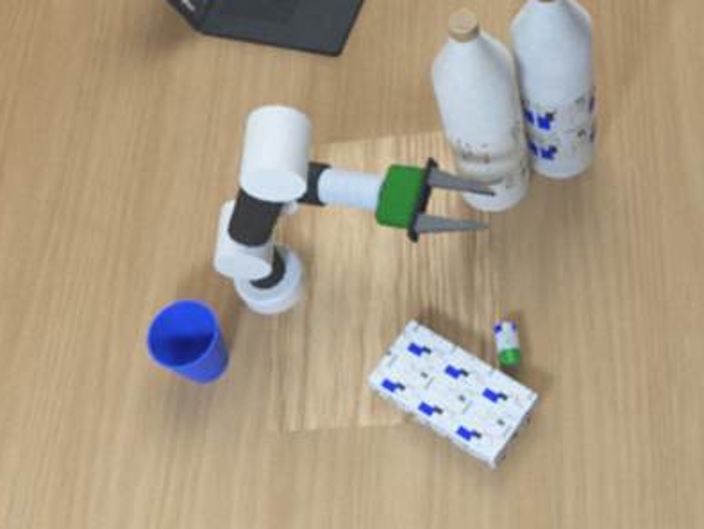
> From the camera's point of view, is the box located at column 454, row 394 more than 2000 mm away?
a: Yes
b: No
b
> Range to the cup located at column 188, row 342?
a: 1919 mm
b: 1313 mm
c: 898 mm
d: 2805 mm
b
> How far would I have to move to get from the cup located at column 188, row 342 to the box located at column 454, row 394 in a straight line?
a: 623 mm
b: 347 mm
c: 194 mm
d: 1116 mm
b
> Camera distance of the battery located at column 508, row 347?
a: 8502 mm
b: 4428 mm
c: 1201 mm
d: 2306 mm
c
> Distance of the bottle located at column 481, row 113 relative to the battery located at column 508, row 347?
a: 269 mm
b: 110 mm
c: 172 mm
a
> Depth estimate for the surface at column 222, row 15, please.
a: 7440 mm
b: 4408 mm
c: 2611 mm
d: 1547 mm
d
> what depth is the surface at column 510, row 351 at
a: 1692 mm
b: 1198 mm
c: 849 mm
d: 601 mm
b
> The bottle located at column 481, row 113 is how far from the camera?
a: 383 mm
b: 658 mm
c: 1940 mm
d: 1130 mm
d
